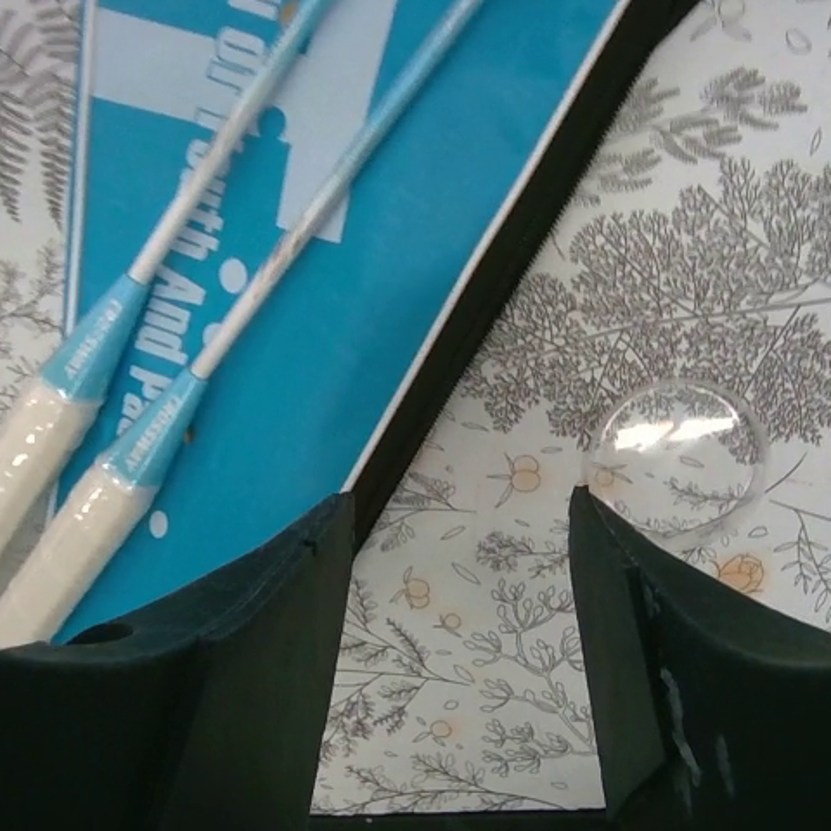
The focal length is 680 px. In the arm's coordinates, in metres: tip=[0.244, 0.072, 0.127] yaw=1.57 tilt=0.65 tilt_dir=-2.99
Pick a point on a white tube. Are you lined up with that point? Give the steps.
White tube: pixel (28, 450)
Where the gripper would land if lowered straight down: (498, 404)
Error right in the picture ≈ -0.168 m
Error up in the picture ≈ -0.014 m
Picture right, in the arm's axes = (cos(yaw), sin(yaw)) = (cos(1.57), sin(1.57)) = (0.001, 1.000)
Picture up, in the arm's axes = (-sin(yaw), cos(yaw)) = (-1.000, 0.001)
Move = error right × picture right + error up × picture up = -0.168 × (0.001, 1.000) + (-0.014) × (-1.000, 0.001) = (0.014, -0.168) m
Target = tip + move = (0.244, 0.072) + (0.014, -0.168) = (0.258, -0.096) m
Distance to move = √(0.014² + (-0.168)²) = 0.169 m
Lined up (within 0.02 m)? 0.169 ≥ 0.02, so no
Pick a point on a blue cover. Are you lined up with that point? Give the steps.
Blue cover: pixel (298, 399)
Where the gripper would land if lowered straight down: (498, 404)
Error right in the picture ≈ -0.069 m
Error up in the picture ≈ 0.005 m
Picture right, in the arm's axes = (cos(yaw), sin(yaw)) = (cos(1.57), sin(1.57)) = (0.001, 1.000)
Picture up, in the arm's axes = (-sin(yaw), cos(yaw)) = (-1.000, 0.001)
Move = error right × picture right + error up × picture up = -0.069 × (0.001, 1.000) + 0.005 × (-1.000, 0.001) = (-0.005, -0.069) m
Target = tip + move = (0.244, 0.072) + (-0.005, -0.069) = (0.239, 0.003) m
Distance to move = √((-0.005)² + (-0.069)²) = 0.069 m
Lined up (within 0.02 m)? 0.069 ≥ 0.02, so no
